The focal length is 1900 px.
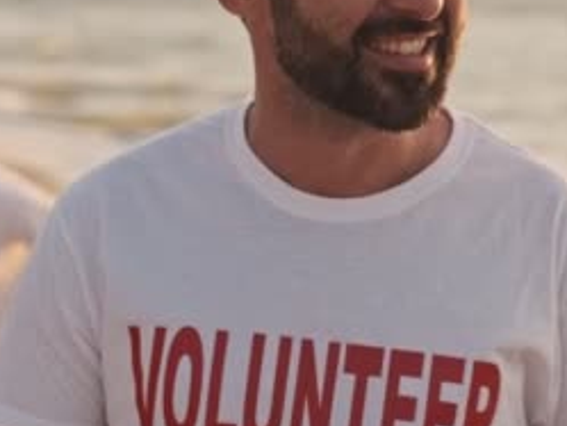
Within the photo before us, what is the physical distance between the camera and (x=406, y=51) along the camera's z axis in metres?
2.21

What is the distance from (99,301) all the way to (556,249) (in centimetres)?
55

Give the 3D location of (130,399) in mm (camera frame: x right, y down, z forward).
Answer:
(-183, 224, 2291)

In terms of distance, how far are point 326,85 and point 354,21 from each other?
0.29 feet

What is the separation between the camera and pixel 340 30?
2.22 meters

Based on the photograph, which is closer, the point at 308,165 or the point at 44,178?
the point at 308,165

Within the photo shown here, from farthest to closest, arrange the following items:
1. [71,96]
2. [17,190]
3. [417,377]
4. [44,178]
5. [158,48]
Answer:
[158,48], [71,96], [44,178], [17,190], [417,377]

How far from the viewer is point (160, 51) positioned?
67.2 meters

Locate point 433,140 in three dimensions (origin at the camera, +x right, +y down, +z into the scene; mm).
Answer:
(182, -88, 2301)

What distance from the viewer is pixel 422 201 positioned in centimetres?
226

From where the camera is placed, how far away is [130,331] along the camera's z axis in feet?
7.48

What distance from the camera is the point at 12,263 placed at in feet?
18.5

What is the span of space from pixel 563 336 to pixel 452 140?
0.90ft

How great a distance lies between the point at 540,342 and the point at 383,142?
0.31m

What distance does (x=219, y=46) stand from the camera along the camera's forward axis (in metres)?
70.9

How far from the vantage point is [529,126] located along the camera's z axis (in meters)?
34.8

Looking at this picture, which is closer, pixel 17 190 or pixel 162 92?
pixel 17 190

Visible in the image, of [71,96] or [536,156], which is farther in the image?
[71,96]

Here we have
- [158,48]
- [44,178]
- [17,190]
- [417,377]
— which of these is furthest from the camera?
[158,48]

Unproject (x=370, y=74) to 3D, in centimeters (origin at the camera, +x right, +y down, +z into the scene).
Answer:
(10, -16, 221)

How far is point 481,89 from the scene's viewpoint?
46765 millimetres

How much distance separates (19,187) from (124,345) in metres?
3.29

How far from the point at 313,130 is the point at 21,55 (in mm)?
60030
